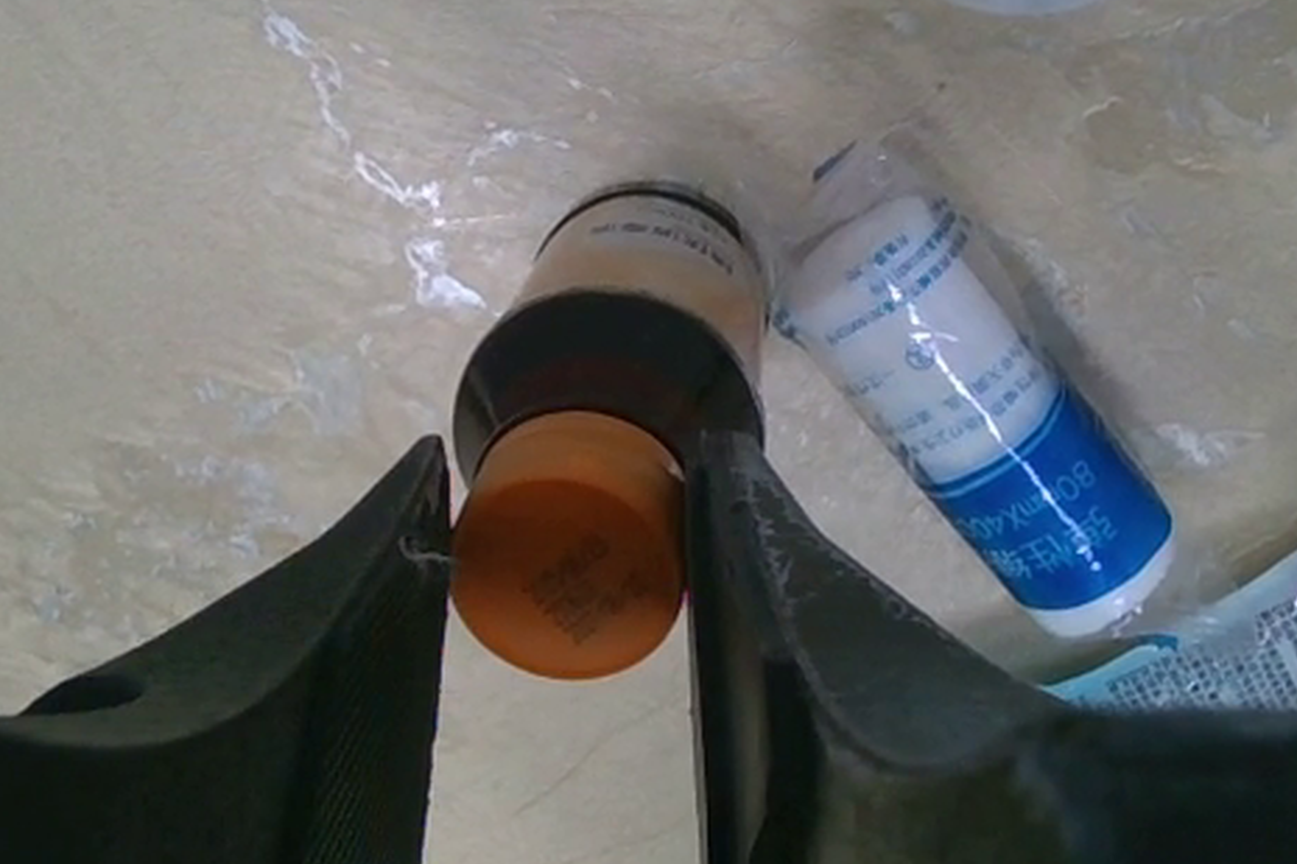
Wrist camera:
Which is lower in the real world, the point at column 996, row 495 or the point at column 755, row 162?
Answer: The point at column 755, row 162
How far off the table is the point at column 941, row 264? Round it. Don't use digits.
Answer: Three centimetres
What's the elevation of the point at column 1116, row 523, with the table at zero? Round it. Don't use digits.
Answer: Three centimetres
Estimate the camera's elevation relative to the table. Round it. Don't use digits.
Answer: Twenty-two centimetres
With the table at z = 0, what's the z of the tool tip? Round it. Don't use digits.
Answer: Eight centimetres
